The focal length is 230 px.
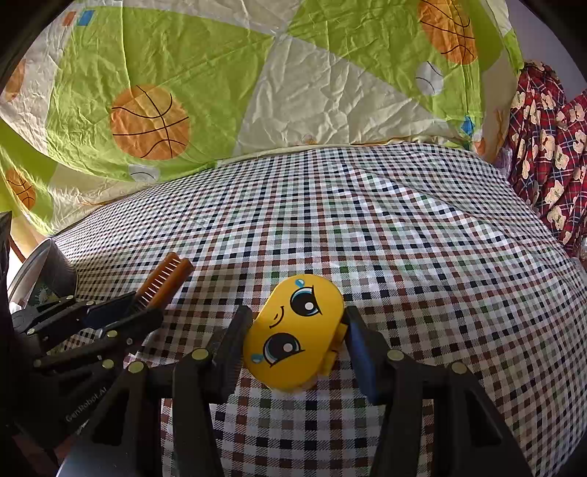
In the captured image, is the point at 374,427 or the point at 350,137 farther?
the point at 350,137

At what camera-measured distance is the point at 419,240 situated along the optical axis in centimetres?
18.2

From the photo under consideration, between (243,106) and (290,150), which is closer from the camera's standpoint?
(243,106)

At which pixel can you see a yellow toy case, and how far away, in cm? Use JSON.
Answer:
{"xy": [294, 330], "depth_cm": 9.8}

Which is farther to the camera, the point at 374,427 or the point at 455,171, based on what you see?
the point at 455,171

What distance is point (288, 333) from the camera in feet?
0.319

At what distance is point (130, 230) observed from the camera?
273 mm

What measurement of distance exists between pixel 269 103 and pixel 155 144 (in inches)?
7.99

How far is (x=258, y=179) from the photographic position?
303mm

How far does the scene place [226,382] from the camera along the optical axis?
68 millimetres

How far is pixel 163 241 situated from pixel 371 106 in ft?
1.188

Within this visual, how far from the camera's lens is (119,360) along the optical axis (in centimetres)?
8.7

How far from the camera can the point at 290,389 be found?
0.084 meters

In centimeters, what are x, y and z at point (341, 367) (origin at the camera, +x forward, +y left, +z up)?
(11.9, -2.7, -6.8)

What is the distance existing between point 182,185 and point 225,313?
28.7cm

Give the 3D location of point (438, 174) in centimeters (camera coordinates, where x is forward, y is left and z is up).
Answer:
(25.5, -19.9, 11.0)

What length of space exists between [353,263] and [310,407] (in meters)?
0.111

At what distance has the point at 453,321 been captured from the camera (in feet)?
0.405
